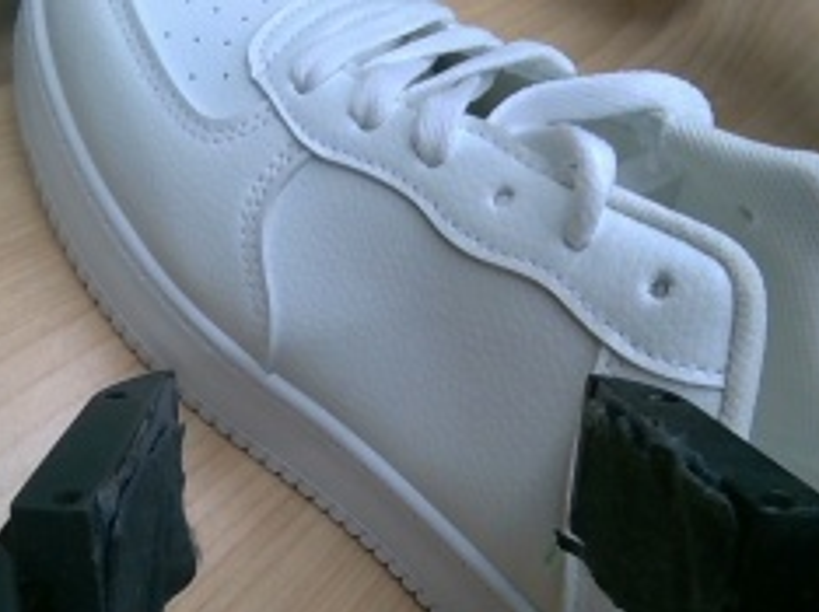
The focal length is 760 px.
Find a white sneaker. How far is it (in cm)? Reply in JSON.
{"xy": [362, 243], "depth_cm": 15.0}
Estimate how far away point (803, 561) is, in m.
0.071
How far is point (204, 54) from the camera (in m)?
0.163
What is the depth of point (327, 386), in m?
0.161
